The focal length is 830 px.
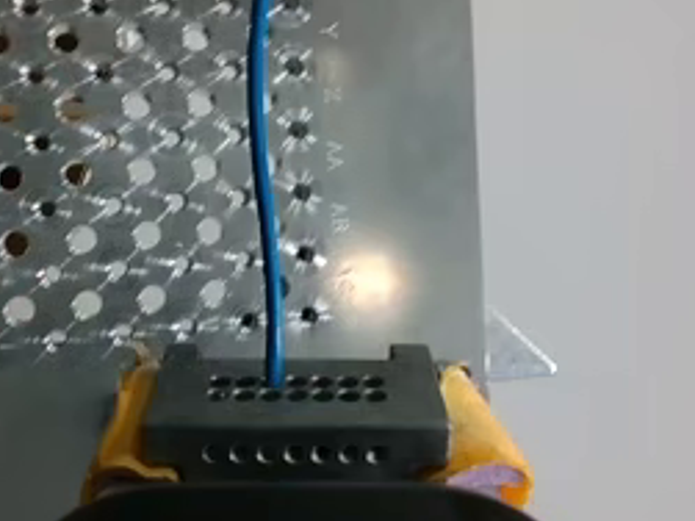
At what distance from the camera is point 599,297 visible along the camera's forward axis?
0.33 m

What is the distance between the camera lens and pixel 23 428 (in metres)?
0.25

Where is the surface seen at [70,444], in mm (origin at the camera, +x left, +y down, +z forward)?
(86, 57, 251)

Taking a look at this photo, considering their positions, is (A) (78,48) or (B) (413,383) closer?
(B) (413,383)

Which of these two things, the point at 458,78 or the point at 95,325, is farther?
the point at 458,78

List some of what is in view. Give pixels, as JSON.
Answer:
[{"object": "black connector", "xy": [294, 408]}]

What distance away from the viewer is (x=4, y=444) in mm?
246

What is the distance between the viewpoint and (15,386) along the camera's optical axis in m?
0.25

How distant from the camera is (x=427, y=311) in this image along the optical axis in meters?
0.28

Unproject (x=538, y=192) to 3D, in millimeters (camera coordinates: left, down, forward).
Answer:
(-70, -25, 315)

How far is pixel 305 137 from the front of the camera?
10.62 inches

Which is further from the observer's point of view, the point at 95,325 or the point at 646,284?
the point at 646,284

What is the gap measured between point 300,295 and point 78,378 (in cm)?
7.5

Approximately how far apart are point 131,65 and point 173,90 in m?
0.01

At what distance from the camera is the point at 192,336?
261 millimetres

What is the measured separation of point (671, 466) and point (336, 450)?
0.28 metres

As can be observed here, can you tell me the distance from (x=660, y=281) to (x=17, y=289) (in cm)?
23.7

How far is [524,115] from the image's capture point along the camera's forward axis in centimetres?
31.2
